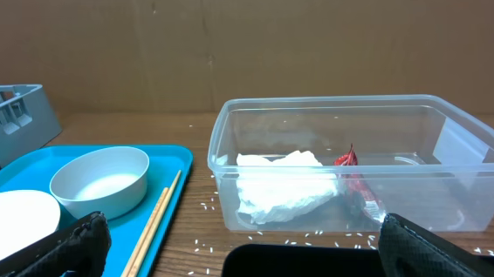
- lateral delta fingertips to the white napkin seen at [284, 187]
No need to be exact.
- Right: 4 cm.
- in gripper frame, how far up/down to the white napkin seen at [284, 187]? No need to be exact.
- Down: 11 cm.
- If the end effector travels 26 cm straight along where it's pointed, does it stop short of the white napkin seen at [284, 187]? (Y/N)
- N.
